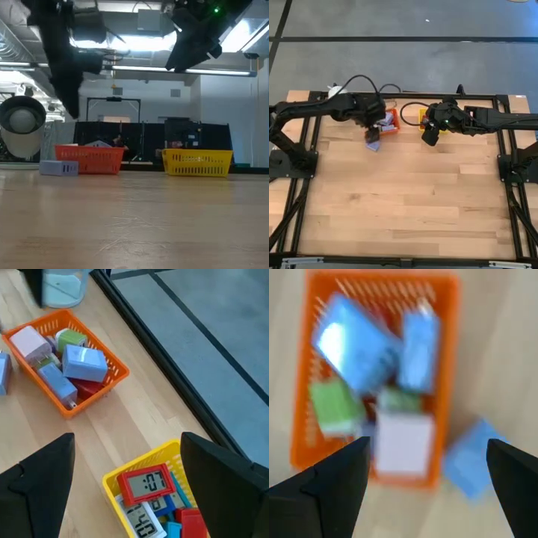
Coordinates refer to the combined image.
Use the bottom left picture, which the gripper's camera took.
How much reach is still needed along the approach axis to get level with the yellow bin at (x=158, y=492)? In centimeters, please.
~12.4 centimeters
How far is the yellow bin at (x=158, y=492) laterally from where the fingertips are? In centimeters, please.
4.6 centimeters right
